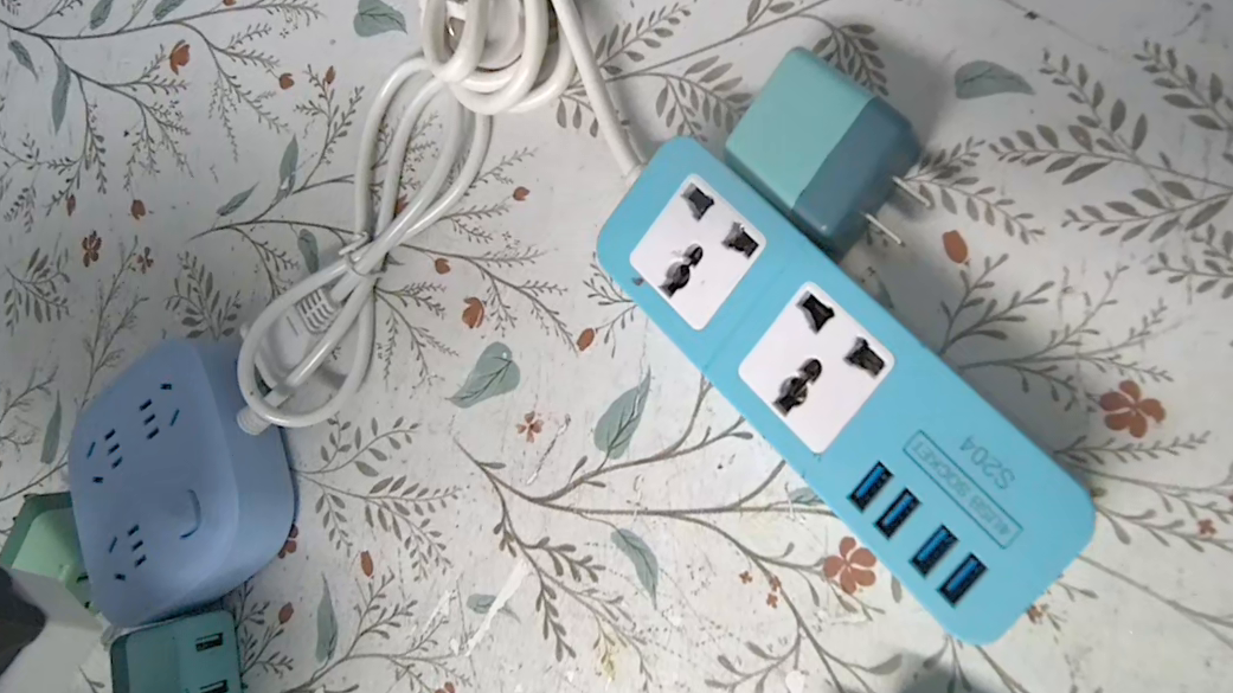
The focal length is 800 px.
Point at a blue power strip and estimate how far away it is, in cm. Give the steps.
Location: (917, 462)
Edges: (633, 185), (1045, 589)
Size in the image = √((1045 − 633)² + (589 − 185)²) = 577 px
Actual size ≈ 15.7 cm
Depth = focal length × actual size / size in the image = 800 × 15.7 / 577 = 21.8 cm
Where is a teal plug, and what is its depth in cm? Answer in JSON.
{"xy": [174, 665], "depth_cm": 32.4}
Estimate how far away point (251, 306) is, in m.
0.36
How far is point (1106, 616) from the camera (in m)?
0.22
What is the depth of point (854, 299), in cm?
22.2
